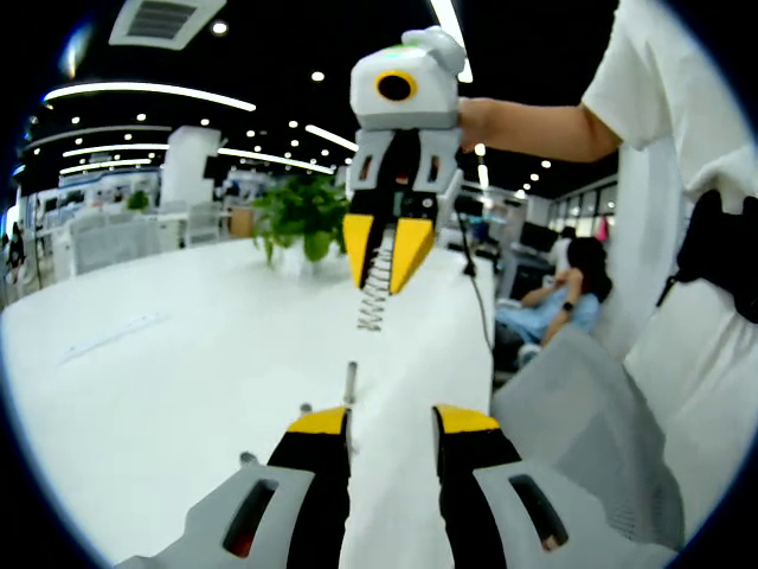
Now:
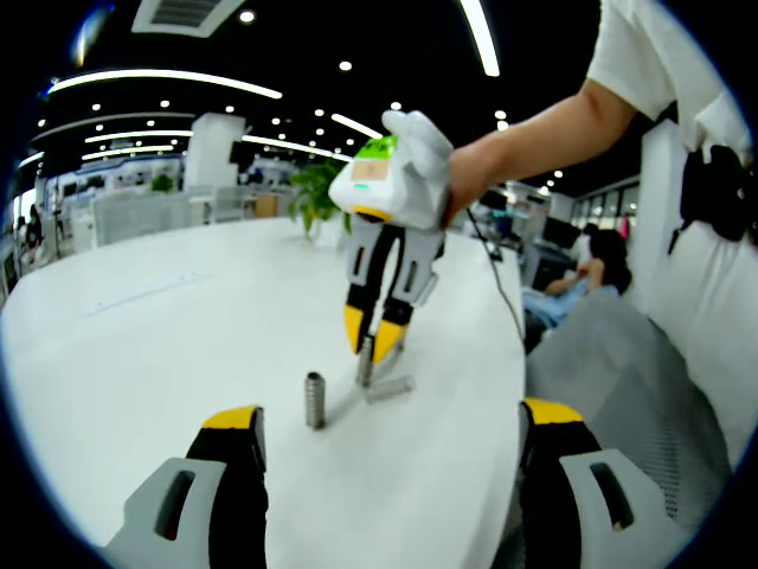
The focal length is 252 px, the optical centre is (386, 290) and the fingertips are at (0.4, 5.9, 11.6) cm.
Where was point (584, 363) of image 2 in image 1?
[552, 408]
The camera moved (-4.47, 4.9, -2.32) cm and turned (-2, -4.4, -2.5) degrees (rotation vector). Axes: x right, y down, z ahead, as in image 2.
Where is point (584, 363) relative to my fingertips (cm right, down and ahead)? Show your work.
In image 1: (552, 408)
Lens distortion: too large to triangulate
Depth by eye ≈ 22.1 cm
Right of the camera ≈ 23.4 cm
Down from the camera ≈ 8.7 cm
From the fingertips = (right, down, depth) − fingertips = (23.4, 8.7, 22.1) − (0.4, 5.9, 11.6) = (23.0, 2.8, 10.5) cm
If I closed now, would that point be between the fingertips? no
